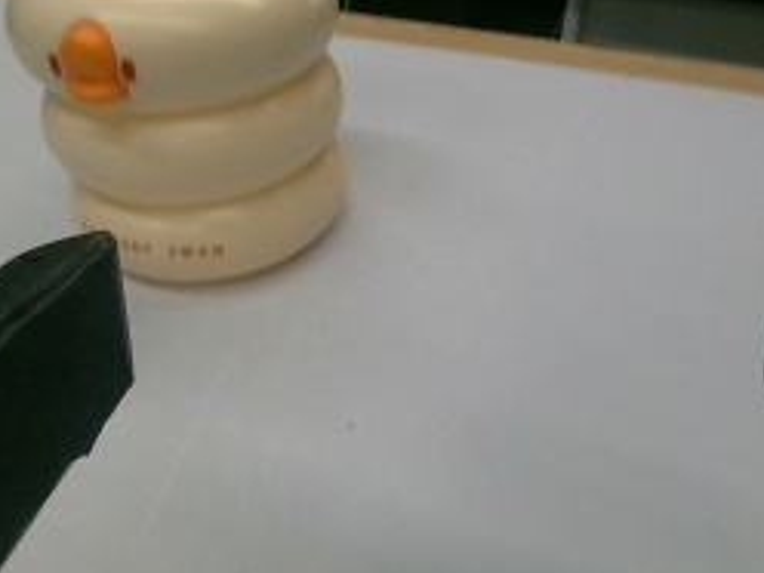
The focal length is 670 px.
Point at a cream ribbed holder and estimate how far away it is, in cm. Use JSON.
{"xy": [170, 20], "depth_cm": 17.7}
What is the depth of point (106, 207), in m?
0.217
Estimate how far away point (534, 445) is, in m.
0.180
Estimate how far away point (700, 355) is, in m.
0.205
